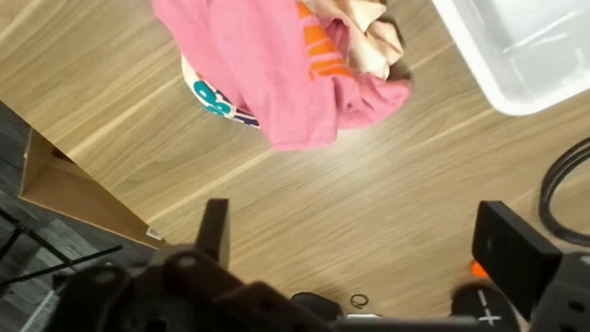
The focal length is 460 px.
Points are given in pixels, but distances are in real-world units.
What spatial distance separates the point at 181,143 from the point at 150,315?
569 mm

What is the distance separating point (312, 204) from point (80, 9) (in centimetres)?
41.8

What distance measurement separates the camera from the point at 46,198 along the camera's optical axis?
1.474 meters

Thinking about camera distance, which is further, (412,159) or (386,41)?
(412,159)

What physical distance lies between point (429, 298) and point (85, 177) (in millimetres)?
1230

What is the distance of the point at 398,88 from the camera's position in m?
0.546

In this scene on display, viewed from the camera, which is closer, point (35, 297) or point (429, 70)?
point (429, 70)

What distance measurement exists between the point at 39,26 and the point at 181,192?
30.6 cm

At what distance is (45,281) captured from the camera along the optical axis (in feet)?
7.487

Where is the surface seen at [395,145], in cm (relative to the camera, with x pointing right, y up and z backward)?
(13.6, 2.9, -63.9)

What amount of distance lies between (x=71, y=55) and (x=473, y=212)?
0.610m

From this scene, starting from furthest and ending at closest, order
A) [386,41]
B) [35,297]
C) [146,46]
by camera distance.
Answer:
[35,297]
[146,46]
[386,41]

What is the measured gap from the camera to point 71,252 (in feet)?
6.640

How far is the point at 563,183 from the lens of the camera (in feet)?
2.186

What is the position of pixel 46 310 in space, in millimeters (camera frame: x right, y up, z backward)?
(-1226, -713, -2232)

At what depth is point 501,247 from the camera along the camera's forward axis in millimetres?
148

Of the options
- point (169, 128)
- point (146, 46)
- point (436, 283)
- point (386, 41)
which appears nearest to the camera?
point (386, 41)

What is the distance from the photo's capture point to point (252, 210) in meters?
0.734

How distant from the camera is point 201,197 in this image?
72.3 centimetres

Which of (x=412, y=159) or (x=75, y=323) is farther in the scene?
(x=412, y=159)

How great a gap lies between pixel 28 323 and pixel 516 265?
8.455 feet

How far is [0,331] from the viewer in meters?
2.594

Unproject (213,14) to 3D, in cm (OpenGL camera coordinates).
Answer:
(-8.1, 15.0, -44.8)
